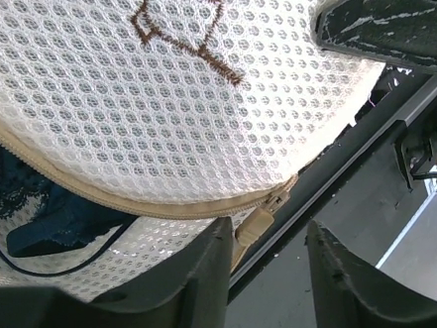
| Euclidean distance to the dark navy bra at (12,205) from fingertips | 14.2 cm |
